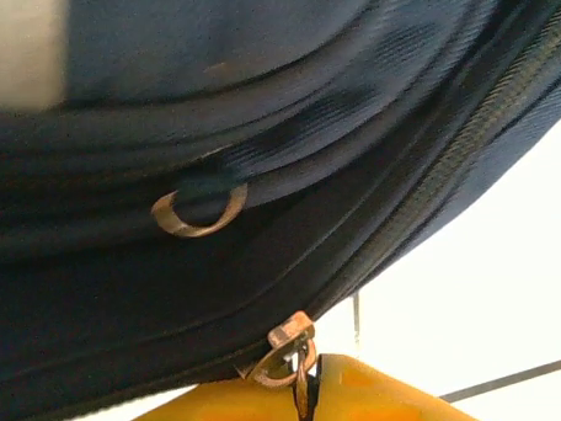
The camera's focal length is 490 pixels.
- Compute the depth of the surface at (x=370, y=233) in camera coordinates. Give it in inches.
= 4.1
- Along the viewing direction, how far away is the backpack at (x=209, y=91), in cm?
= 8.3
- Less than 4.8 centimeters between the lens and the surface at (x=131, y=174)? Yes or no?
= no
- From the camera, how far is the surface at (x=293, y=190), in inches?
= 3.9
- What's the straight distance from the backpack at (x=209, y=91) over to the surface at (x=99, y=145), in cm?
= 2.1
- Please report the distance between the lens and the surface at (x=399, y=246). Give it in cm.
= 11.3
